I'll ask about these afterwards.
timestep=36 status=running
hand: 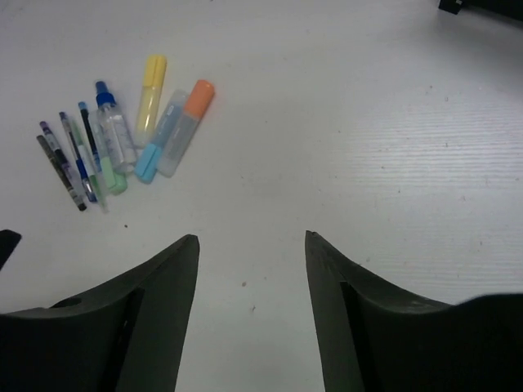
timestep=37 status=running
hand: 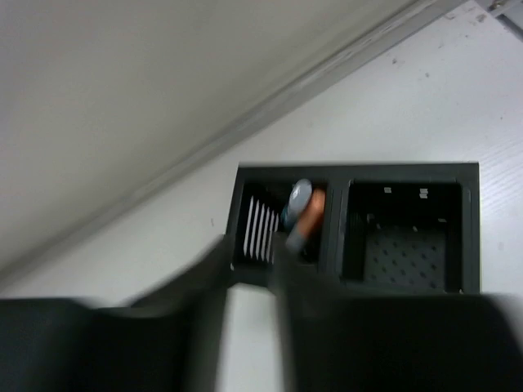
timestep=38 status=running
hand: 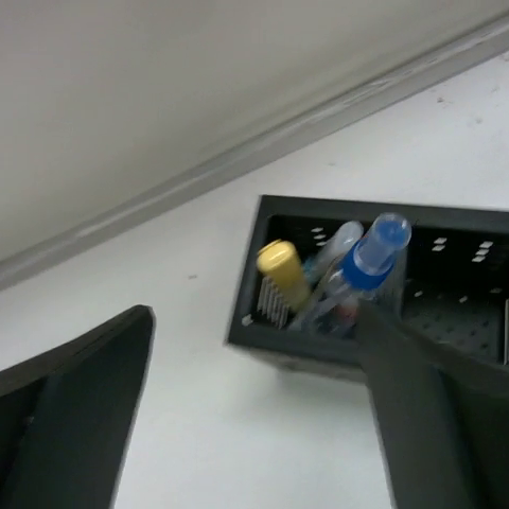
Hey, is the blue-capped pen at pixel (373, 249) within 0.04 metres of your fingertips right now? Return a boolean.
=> False
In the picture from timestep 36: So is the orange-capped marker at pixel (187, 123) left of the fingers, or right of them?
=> Left.
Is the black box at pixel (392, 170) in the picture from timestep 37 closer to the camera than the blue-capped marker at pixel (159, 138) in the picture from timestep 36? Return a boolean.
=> True
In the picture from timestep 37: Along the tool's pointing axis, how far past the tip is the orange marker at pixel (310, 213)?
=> 0.083 metres.
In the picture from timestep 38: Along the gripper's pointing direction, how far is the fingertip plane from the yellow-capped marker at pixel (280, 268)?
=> 0.082 metres.
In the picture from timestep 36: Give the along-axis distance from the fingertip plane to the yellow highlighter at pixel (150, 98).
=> 0.270 metres.
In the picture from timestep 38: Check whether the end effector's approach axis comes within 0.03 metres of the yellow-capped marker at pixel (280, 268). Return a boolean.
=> False
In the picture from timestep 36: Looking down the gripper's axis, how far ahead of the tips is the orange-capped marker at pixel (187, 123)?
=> 0.238 metres.
